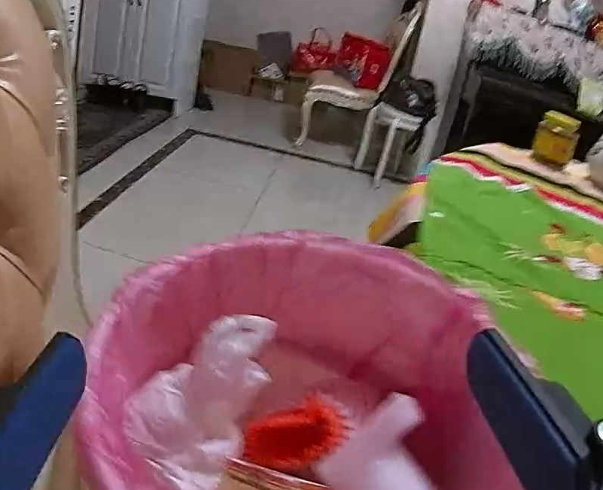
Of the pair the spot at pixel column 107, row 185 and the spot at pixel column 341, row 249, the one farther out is the spot at pixel column 107, row 185.
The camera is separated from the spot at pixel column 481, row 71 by 2.25 m.
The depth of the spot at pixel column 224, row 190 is 2.25 m.
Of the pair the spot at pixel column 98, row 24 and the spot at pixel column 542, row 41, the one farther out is the spot at pixel column 98, row 24.
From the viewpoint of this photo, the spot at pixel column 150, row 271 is 0.24 m away.
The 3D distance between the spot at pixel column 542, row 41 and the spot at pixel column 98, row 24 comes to 2.90 m.
